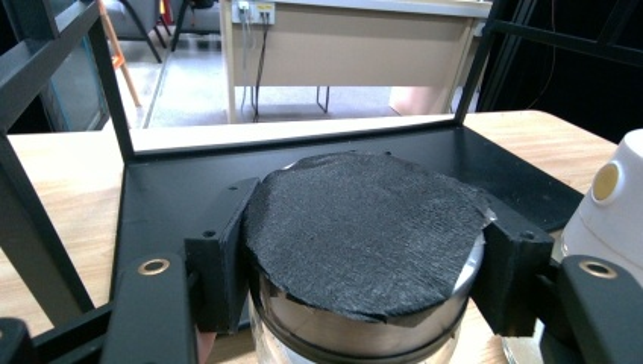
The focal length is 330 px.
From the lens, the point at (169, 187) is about 265 mm away.
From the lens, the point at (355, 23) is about 1416 mm away.
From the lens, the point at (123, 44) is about 3045 mm away.
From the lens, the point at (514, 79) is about 1294 mm away.
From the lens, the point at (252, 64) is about 1384 mm away.
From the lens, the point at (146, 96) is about 2064 mm away.
